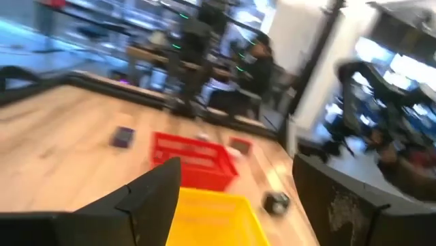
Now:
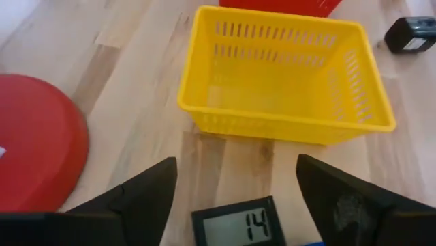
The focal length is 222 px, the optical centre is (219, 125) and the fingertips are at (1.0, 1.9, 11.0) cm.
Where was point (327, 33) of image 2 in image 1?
[228, 203]
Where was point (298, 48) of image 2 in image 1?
[212, 213]
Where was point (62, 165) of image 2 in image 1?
out of view
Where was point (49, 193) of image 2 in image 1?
out of view
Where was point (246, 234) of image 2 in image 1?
out of view
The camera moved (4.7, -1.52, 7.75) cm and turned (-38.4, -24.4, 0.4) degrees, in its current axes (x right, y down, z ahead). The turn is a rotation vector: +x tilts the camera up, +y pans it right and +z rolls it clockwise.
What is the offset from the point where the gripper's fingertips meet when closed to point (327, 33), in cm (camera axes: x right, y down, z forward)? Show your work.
Same point in image 1: (228, 203)
Lens distortion: small, but there's too little parallax to triangulate reliably
Estimated depth ≈ 20.8 cm
Right of the camera = (x − centre x) × depth ÷ focal length = (327 − 219) × 20.8 ÷ 222 = 10.1 cm
Down from the camera = (y − centre y) × depth ÷ focal length = (33 − 125) × 20.8 ÷ 222 = -8.6 cm
Offset = (right, down, depth) − fingertips = (10.1, -8.6, 20.8) − (1.0, 1.9, 11.0) = (9.1, -10.5, 9.8) cm
Between the fingers? no
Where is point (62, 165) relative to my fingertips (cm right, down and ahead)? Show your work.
Same point in image 1: out of view, so can't triangulate
Estimated depth ≈ 16.0 cm
Right of the camera ≈ -11.5 cm
Down from the camera ≈ 2.9 cm
Offset = (right, down, depth) − fingertips = (-11.5, 2.9, 16.0) − (1.0, 1.9, 11.0) = (-12.5, 1.0, 5.0) cm
Between the fingers? no
